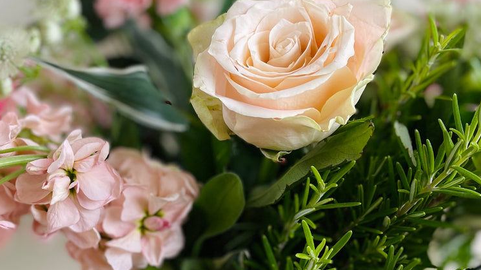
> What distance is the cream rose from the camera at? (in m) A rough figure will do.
0.33 m
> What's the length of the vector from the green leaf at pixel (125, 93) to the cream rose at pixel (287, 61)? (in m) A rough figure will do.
0.10 m
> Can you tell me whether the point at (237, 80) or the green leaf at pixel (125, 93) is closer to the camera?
the point at (237, 80)
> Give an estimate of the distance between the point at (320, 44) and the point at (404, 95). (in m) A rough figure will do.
0.07 m
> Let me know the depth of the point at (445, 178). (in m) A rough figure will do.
0.34 m
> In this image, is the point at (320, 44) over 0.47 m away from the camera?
no
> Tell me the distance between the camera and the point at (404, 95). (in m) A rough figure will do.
0.38 m
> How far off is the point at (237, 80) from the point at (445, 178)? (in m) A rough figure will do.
0.09 m
